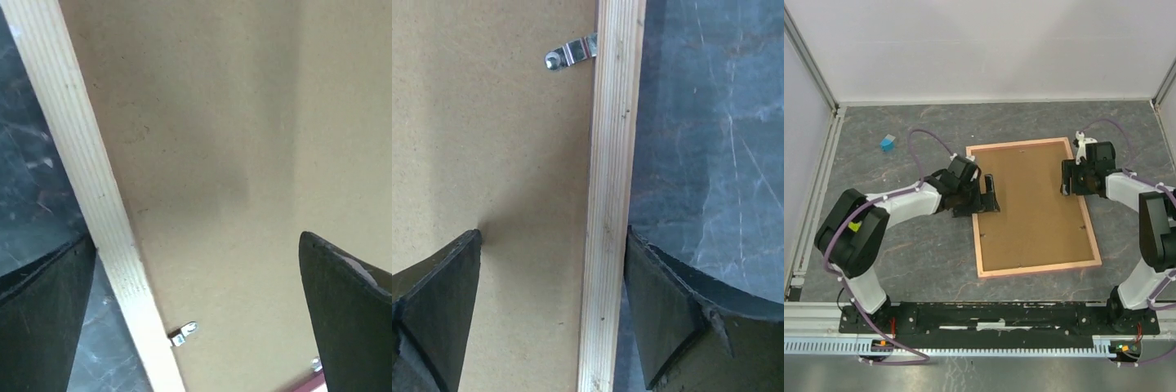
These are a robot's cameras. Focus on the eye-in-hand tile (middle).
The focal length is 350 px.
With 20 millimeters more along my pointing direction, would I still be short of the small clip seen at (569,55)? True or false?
True.
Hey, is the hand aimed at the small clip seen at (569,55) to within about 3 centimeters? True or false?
False.
